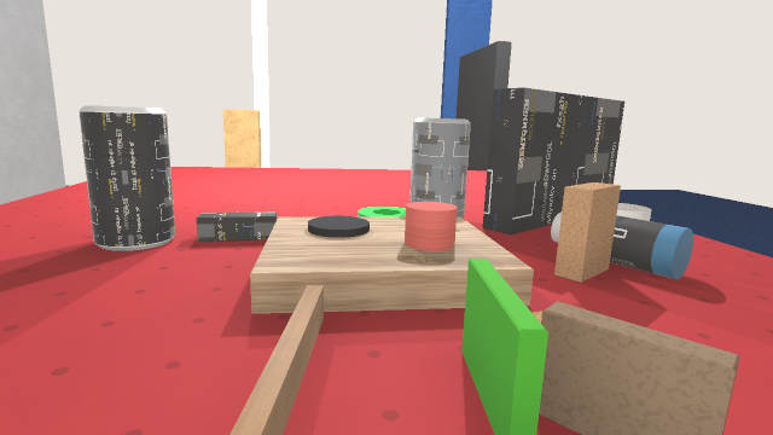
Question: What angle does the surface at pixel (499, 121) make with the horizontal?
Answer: 90 degrees

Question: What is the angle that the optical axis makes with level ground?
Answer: 12 degrees

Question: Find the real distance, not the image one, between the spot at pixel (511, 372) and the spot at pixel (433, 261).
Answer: 14.7 centimeters

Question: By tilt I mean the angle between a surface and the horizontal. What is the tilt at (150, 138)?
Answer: 90 degrees

